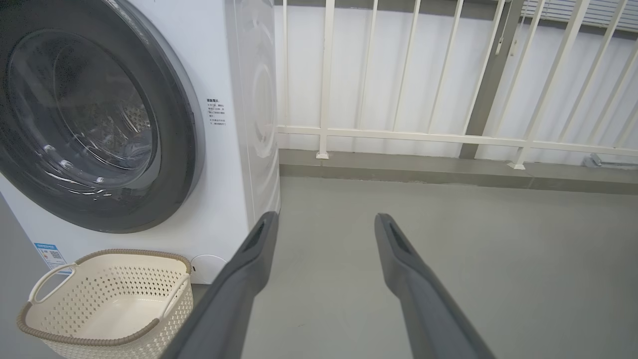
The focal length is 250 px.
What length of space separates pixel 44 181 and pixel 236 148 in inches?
15.96

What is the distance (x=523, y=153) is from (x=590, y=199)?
0.375m

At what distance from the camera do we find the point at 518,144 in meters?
1.271

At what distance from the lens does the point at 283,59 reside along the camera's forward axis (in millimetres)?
1107

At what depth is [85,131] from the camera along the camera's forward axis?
0.540 m

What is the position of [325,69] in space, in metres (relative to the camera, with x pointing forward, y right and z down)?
(1.053, 0.033, -0.469)

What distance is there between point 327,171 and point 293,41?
2.088 ft

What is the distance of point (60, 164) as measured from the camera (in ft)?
1.591

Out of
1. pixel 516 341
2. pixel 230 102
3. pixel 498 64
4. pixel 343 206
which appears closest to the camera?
pixel 230 102

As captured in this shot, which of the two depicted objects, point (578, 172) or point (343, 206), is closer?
point (343, 206)

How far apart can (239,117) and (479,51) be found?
126.2 cm

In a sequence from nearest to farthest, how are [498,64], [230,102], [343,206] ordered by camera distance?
[230,102] < [343,206] < [498,64]

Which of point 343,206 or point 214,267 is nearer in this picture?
point 214,267

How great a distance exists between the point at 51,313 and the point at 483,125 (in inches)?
69.90

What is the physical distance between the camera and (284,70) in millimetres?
1109

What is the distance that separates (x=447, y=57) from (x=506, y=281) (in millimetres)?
967

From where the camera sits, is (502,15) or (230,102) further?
(502,15)

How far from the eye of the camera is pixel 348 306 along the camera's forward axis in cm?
60.1

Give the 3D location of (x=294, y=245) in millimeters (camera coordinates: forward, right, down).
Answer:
(799, -76, 222)

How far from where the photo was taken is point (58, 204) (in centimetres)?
47.4

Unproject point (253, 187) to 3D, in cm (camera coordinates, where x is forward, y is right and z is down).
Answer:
(56.0, -14.6, 2.3)

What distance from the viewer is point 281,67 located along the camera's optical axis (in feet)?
3.678

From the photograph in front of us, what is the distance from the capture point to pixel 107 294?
0.572 meters
